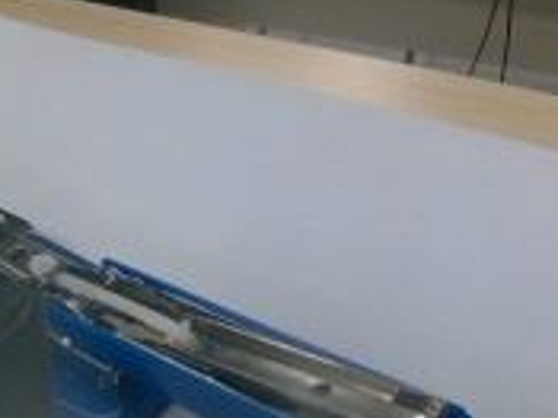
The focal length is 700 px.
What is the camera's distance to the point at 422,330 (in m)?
0.22

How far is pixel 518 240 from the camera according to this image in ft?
0.84

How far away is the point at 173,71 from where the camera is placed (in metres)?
0.39

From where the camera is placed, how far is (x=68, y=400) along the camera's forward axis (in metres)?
0.19

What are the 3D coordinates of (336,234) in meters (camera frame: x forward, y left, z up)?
(0.261, -0.022, -0.010)

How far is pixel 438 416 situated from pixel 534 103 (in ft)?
0.96

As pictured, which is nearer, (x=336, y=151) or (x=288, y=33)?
(x=336, y=151)

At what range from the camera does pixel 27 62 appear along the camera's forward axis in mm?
412

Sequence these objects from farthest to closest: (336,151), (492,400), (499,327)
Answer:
(336,151) → (499,327) → (492,400)

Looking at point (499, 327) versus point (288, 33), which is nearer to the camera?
point (499, 327)

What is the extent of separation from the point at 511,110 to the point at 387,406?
0.28m

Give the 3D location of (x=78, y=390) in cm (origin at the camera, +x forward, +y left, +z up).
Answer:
(18.8, 5.5, -5.0)

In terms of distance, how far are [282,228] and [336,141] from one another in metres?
0.07

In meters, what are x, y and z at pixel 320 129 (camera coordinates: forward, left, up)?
(0.331, -0.020, 0.037)

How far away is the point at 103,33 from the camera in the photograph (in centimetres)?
50.4

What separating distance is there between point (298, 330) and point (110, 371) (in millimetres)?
63

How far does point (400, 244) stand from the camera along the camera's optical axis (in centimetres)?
25.5

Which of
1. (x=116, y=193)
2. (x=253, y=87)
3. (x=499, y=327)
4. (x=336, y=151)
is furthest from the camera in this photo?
(x=253, y=87)

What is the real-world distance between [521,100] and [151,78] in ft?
0.68

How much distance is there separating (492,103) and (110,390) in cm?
28.9

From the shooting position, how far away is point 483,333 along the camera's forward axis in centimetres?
21.6

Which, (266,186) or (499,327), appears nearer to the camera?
(499,327)

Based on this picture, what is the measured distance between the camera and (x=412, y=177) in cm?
29.3
